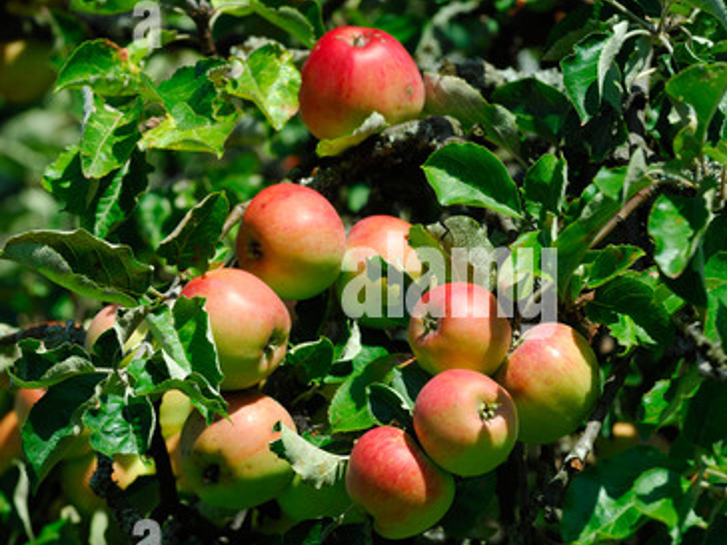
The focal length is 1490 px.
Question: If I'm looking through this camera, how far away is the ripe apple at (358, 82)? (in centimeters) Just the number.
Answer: 92.7

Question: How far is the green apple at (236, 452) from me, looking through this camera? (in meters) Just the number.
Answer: 0.849

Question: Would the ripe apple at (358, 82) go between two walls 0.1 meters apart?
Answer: yes

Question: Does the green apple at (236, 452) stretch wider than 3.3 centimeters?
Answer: yes

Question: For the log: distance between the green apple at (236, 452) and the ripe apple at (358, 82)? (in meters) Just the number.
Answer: 0.245

